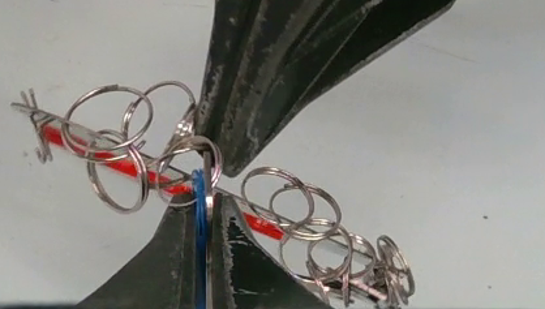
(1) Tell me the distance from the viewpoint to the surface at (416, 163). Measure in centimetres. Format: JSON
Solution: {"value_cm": 42}
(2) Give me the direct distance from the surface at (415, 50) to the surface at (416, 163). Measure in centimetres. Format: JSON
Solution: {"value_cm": 9}
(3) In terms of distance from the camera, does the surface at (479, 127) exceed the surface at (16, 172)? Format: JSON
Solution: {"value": false}
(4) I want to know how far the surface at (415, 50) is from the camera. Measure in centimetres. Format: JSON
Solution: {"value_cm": 43}
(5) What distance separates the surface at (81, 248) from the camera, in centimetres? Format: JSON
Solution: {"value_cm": 46}
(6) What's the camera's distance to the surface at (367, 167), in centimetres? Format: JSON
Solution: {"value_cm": 42}
